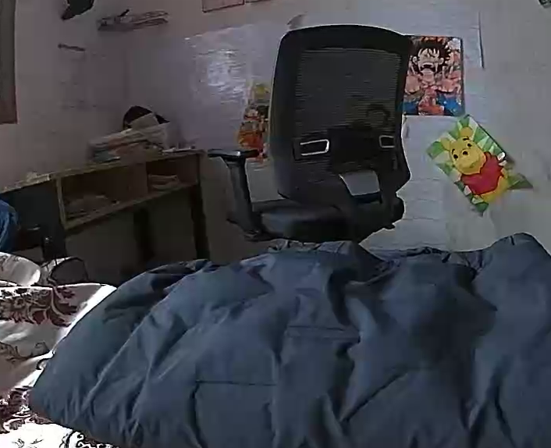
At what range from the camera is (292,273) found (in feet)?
1.585

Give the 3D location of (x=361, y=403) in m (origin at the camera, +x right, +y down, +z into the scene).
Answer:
(0.060, 0.127, 0.319)

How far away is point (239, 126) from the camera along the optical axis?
220.1 cm

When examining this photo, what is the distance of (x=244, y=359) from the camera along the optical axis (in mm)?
371

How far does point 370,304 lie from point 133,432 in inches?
9.38

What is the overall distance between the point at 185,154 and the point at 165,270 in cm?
152.1

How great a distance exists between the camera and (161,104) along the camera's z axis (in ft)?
7.381

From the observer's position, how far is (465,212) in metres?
2.044

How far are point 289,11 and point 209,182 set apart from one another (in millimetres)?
877

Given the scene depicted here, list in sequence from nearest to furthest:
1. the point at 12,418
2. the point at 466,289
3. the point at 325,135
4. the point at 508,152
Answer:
the point at 466,289, the point at 12,418, the point at 325,135, the point at 508,152

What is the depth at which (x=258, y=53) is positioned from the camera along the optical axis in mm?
2123

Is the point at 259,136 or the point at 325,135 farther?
the point at 259,136

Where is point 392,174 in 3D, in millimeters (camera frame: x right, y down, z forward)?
(338, -152, 1391)

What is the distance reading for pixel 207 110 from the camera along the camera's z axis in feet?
7.271

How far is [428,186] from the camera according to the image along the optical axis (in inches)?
81.35

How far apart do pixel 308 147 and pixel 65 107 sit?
1121mm

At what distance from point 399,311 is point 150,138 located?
1.808 meters

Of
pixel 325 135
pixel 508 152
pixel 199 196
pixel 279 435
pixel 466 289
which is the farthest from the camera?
pixel 199 196

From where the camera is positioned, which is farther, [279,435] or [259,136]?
[259,136]

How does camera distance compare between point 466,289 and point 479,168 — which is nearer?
point 466,289

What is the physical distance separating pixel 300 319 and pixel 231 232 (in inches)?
75.34

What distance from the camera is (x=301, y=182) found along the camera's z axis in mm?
1287

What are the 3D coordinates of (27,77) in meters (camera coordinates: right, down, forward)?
(-0.931, -0.579, 1.558)
